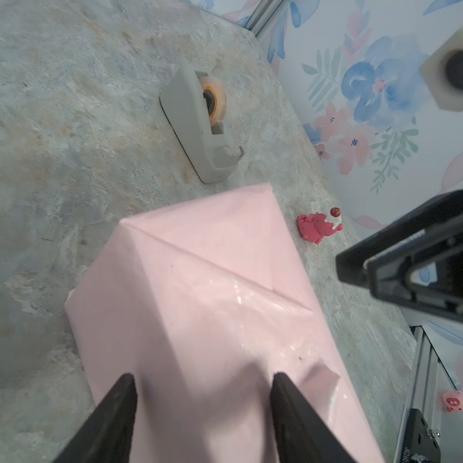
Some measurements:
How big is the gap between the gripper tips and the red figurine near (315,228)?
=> About 13.2 inches
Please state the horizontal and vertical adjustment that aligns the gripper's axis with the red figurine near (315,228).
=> Right 6.4 inches, down 3.1 inches
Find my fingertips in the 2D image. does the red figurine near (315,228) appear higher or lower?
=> Higher
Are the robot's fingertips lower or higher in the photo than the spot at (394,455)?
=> Higher
